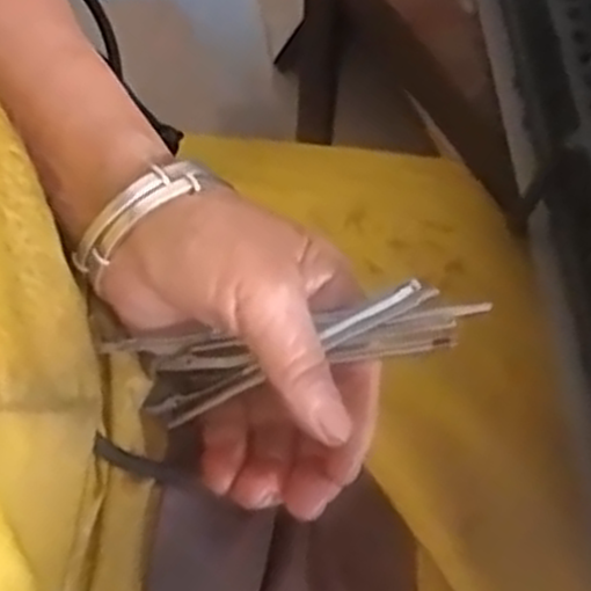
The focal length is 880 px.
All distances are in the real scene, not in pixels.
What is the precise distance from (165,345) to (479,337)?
17.8 centimetres

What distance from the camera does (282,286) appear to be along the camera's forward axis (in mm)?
286

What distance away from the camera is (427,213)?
457 mm

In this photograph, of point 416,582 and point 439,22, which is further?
point 439,22

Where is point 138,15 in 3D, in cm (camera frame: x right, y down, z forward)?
(-8.3, -14.8, 45.3)

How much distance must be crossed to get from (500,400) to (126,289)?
0.687ft

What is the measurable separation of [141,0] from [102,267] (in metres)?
0.205

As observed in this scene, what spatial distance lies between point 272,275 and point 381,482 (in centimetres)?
13.5

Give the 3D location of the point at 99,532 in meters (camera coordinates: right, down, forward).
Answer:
(-0.065, 0.078, 0.293)

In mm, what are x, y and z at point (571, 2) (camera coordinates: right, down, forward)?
(118, -125, 379)

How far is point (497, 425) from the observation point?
16.99 inches

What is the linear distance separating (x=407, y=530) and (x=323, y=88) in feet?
1.115

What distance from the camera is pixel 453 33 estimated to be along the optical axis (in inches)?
19.02

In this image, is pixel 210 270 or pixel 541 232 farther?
pixel 541 232

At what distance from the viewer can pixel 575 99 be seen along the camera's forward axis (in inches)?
14.17

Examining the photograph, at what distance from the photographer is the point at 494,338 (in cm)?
43.5

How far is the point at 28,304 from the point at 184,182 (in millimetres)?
66

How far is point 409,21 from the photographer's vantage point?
1.600ft

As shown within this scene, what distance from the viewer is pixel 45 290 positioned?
283 mm

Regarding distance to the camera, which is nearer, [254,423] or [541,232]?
[254,423]

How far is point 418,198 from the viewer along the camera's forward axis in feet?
1.535

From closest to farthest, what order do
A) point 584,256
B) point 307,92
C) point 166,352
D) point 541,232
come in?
1. point 166,352
2. point 584,256
3. point 541,232
4. point 307,92

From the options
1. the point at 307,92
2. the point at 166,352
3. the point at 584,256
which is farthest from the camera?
the point at 307,92
